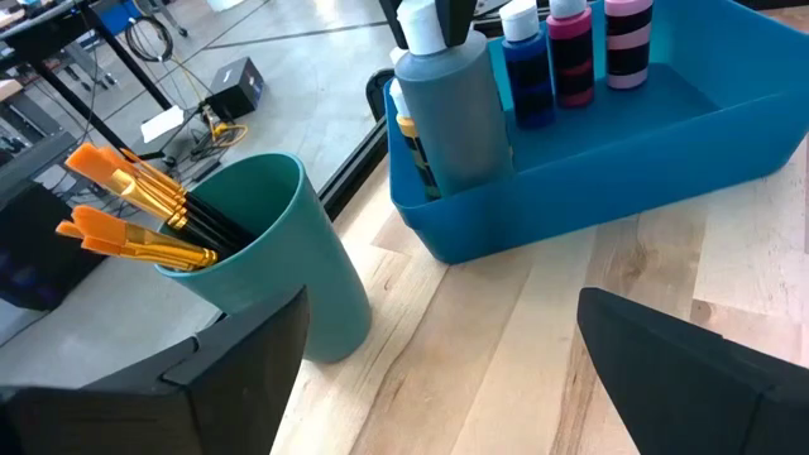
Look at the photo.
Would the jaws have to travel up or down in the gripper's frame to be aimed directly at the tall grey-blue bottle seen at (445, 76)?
up
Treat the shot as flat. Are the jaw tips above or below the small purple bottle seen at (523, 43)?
below
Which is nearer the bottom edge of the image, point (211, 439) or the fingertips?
point (211, 439)
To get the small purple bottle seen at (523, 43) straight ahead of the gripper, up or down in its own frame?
up
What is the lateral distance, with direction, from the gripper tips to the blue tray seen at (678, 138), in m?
right by 0.137
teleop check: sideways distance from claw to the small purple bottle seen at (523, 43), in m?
right by 0.078
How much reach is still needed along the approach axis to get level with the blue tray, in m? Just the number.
0.130
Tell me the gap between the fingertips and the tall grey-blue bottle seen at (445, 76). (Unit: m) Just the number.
0.127
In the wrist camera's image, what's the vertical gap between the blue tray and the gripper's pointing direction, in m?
up by 0.027
